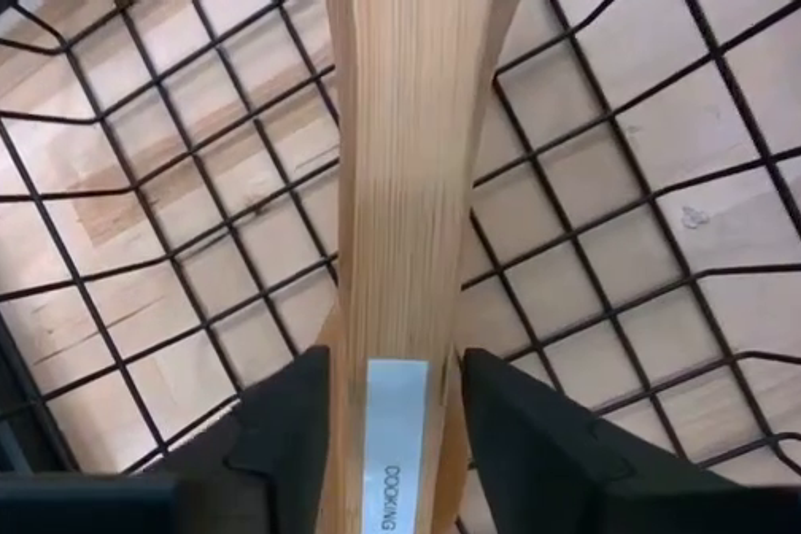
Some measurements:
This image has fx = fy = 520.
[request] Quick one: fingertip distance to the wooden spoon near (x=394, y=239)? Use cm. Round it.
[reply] 4 centimeters
